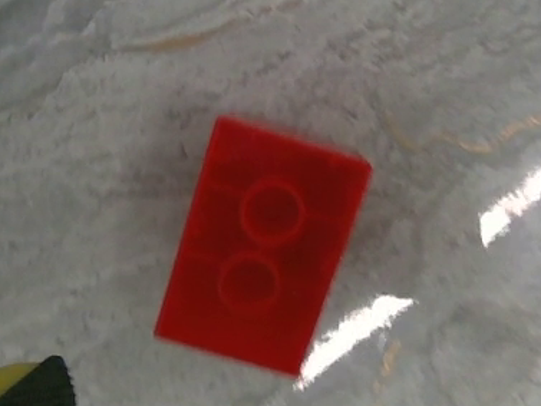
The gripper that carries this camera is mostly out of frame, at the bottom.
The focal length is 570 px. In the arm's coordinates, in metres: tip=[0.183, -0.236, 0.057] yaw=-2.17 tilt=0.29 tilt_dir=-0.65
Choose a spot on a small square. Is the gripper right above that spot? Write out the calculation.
Small square: at (277, 198)
Where the gripper would land: (311, 335)
Offset right in the picture ~ -0.006 m
Offset up in the picture ~ 0.029 m
Picture right, in the arm's axes = (cos(yaw), sin(yaw)) = (cos(-2.17), sin(-2.17)) = (-0.564, -0.826)
Picture up, in the arm's axes = (-sin(yaw), cos(yaw)) = (0.826, -0.564)
Move = offset right * picture right + offset up * picture up = -0.006 * (-0.564, -0.826) + 0.029 * (0.826, -0.564) = (0.027, -0.011) m
Target = tip + move = (0.183, -0.236) + (0.027, -0.011) = (0.210, -0.247) m
Distance to move = sqrt(0.027**2 + (-0.011)**2) = 0.029 m
Lined up (within 0.02 m)? 0.029 >= 0.02, so no
